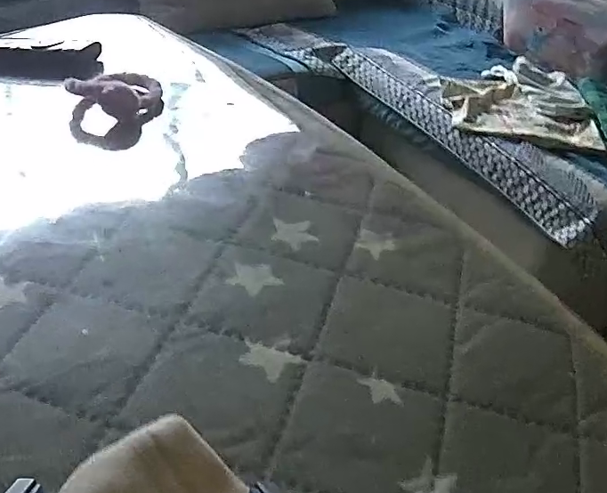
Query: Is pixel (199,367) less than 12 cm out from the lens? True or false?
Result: false
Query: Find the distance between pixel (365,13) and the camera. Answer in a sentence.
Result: It's about 196.6 cm away.
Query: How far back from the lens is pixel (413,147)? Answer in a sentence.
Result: It's about 140.9 cm away.
